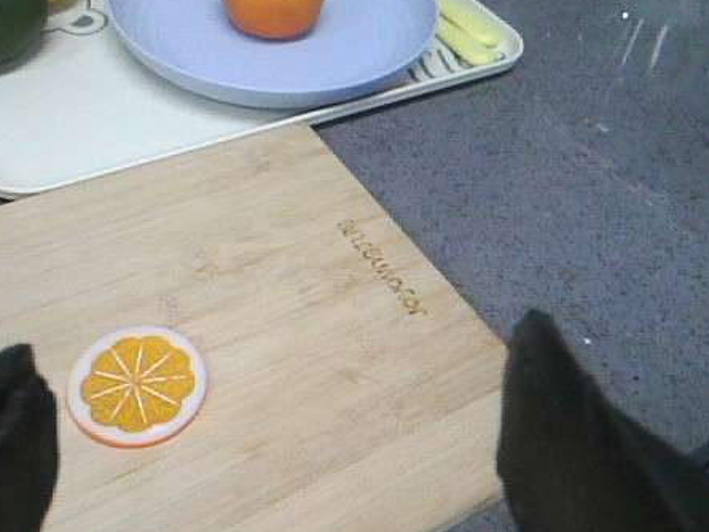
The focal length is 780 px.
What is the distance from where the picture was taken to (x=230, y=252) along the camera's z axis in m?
0.39

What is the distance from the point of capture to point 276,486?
0.31 meters

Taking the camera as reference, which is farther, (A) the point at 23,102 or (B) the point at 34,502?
(A) the point at 23,102

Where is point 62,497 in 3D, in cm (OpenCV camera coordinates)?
(-10.9, 8.7, 29.0)

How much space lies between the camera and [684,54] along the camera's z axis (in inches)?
22.48

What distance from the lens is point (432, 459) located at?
1.064ft

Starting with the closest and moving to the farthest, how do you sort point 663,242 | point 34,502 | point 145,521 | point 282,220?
point 34,502 < point 145,521 < point 282,220 < point 663,242

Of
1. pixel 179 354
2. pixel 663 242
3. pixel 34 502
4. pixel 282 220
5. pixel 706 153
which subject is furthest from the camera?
pixel 706 153

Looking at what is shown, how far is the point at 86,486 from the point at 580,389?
246 mm

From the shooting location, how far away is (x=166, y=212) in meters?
0.40

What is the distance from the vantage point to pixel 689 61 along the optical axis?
1.853 feet

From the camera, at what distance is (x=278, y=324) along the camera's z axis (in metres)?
0.36

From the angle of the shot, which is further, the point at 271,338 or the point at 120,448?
the point at 271,338

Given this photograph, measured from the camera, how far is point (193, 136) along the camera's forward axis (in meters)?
0.46

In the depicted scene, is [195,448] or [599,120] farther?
[599,120]

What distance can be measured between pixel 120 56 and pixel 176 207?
16.1cm

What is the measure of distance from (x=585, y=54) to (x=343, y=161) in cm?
21.5

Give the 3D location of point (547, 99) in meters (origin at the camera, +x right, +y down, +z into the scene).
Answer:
(0.125, -0.108, 0.515)

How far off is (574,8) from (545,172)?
0.669 ft

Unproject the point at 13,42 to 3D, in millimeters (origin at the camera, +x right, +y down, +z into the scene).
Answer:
(-207, -136, 458)

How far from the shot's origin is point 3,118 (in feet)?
1.47

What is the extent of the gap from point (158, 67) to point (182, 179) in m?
0.09

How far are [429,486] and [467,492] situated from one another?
0.049ft
